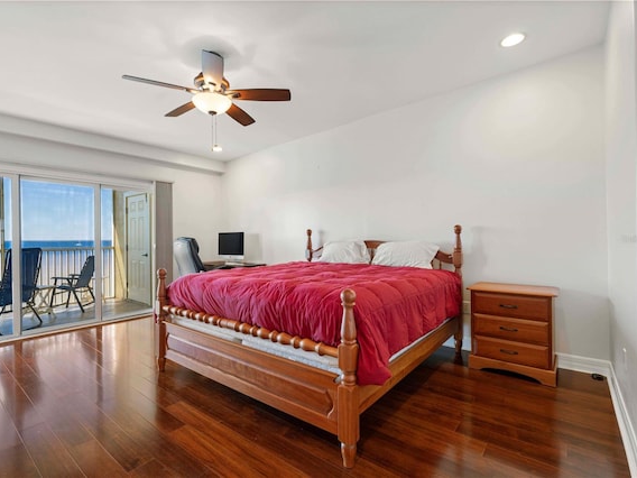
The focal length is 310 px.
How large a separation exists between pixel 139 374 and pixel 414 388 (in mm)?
2247

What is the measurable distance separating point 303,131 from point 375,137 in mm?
1056

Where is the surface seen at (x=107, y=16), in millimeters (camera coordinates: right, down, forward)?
(-1382, -1451, 1960)

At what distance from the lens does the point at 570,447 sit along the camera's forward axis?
172 cm

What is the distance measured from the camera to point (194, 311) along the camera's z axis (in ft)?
7.96

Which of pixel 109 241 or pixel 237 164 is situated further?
pixel 237 164

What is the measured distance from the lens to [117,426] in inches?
71.8

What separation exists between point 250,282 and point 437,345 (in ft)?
5.51

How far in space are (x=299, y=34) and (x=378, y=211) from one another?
82.7 inches

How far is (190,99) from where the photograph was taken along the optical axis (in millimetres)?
3215

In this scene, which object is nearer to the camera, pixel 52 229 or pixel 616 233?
pixel 616 233

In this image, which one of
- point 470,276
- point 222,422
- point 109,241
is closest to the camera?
point 222,422

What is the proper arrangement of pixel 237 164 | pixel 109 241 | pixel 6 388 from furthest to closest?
1. pixel 237 164
2. pixel 109 241
3. pixel 6 388

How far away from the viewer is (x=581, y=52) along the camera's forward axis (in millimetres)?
2648

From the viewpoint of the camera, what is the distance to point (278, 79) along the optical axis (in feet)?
9.34

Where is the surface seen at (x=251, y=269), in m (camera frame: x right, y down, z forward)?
(-0.66, 0.30, 3.03)

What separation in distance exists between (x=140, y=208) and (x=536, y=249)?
5238 millimetres

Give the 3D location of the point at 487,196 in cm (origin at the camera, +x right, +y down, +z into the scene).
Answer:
(160, -40, 306)

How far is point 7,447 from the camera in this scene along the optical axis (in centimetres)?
162

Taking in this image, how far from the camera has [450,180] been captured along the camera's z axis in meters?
3.27

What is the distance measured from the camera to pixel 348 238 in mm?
4061

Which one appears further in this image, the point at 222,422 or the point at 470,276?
the point at 470,276

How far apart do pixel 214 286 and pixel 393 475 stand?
1577 millimetres
